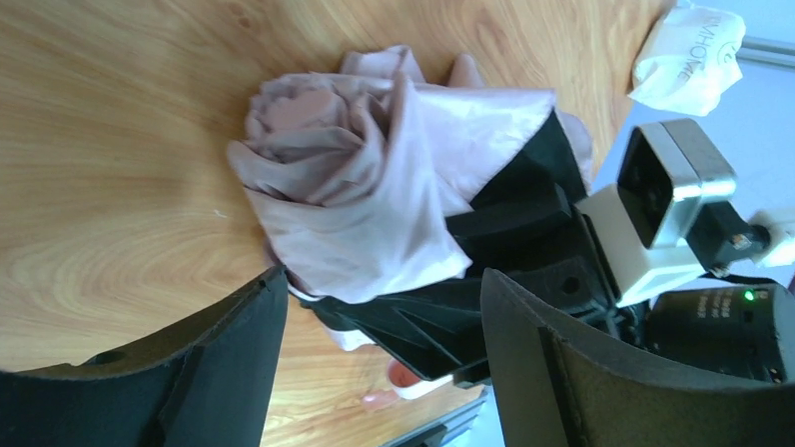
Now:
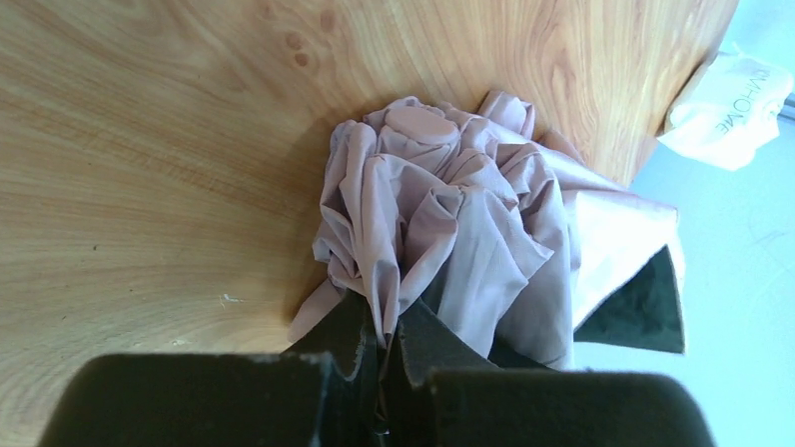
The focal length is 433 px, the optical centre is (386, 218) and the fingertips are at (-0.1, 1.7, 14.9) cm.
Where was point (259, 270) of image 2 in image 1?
[238, 191]
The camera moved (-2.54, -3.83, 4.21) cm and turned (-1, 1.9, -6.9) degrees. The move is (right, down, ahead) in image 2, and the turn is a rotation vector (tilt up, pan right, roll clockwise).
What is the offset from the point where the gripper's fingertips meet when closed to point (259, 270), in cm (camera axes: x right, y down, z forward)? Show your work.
In image 1: (238, 191)
Lens distortion: small
Without the rotation = (238, 191) rotated by (1, -1.9, 6.9) degrees = (226, 164)
Shift in y = 164 - 270 = -106 px
Pixels from centre = 164 - 218 = -54 px
Depth = (focal length * move down - pixels from centre * move ahead) / shift = (433 * (-3.83) - (-54) * 4.21) / (-106) = (-1658.39 - (-227.34)) / (-106) = -1431.05 / (-106) = 13.5 cm
Right of the camera = (x - centre x) * depth / focal length = (259 - 386) * 13.5 / 433 = -4.0 cm
Down from the camera = (y - centre y) * depth / focal length = (270 - 218) * 13.5 / 433 = 1.6 cm
From the fingertips = (right, down, depth) - fingertips = (-4.0, 1.6, 13.5) - (-0.1, 1.7, 14.9) = (-3.9, -0.1, -1.4) cm
Between the fingers? maybe
